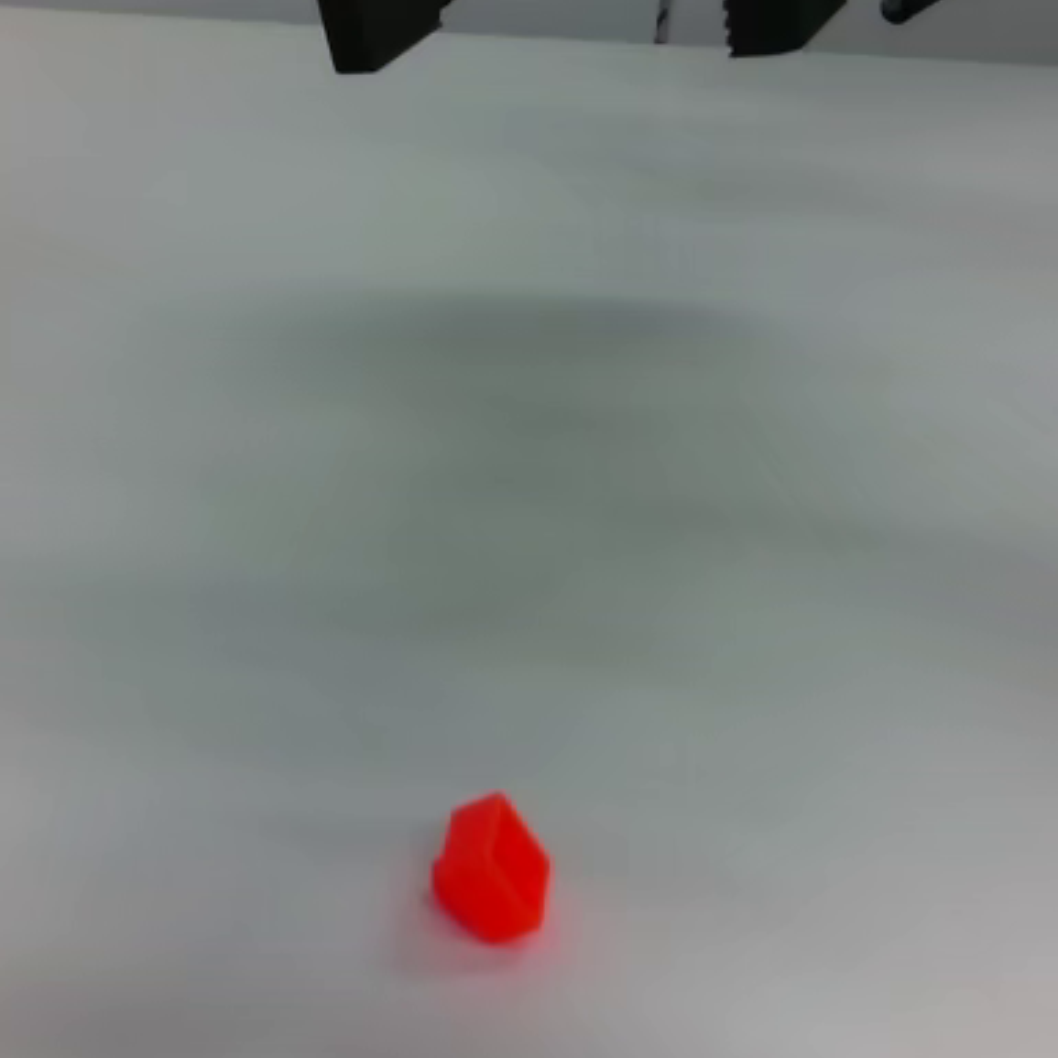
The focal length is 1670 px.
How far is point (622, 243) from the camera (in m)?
0.512
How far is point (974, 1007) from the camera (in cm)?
24.4
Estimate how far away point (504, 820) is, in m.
0.257
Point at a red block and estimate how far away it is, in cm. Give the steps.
Position in the image: (493, 869)
Endpoints: (451, 820), (529, 930)
Apparent size = √((529 − 451)² + (930 − 820)²) = 135 px
True size ≈ 2.0 cm
Distance from the camera = focal length × true size ÷ apparent size = 1670 × 2.0 ÷ 135 = 24.7 cm
